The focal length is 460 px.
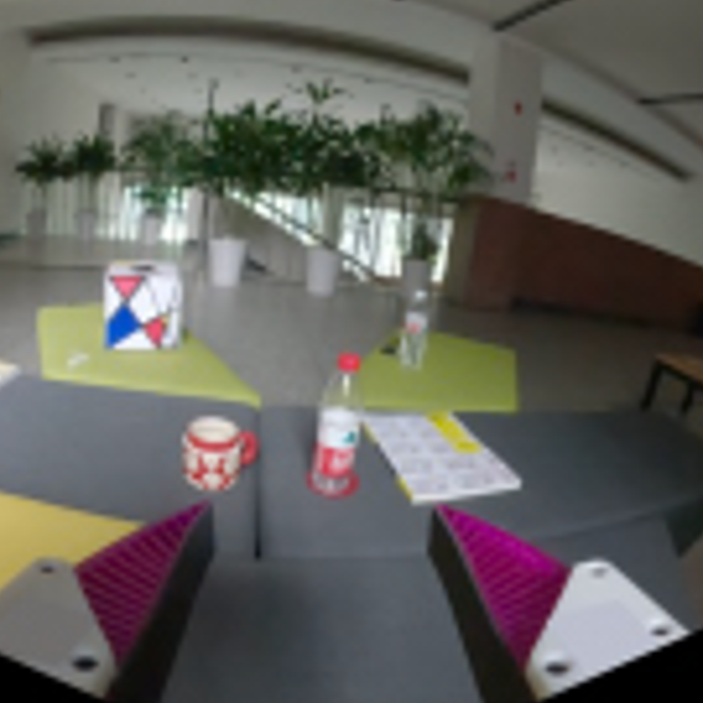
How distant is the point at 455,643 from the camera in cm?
44.5

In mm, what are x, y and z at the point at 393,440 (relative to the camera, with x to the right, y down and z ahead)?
(84, 177, 899)

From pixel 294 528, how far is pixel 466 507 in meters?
0.29

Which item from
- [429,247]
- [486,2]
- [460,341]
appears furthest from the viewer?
[429,247]

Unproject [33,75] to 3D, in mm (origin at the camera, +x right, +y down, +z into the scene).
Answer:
(-4683, -4117, 4537)

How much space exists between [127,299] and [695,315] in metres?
7.92

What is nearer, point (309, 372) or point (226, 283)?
point (309, 372)

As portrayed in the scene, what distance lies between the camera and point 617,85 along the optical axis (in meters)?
4.09

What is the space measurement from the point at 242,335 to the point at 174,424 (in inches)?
87.02

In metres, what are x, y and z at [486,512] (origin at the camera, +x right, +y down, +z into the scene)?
(0.231, 0.272, 0.714)

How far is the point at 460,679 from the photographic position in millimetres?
391

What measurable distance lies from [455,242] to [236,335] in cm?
292.0

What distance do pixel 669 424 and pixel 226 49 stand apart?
6.52 metres

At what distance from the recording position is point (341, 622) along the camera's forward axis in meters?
0.46

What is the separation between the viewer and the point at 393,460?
0.82 meters

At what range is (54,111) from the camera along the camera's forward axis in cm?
566.8

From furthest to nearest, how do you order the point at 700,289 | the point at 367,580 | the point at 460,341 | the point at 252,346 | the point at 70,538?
1. the point at 700,289
2. the point at 252,346
3. the point at 460,341
4. the point at 367,580
5. the point at 70,538

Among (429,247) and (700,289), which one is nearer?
(429,247)

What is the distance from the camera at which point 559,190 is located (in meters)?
9.50

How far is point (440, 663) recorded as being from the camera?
0.41 meters

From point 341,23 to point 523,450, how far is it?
506.5 centimetres

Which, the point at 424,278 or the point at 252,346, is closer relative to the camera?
the point at 252,346

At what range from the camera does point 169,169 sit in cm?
570.3
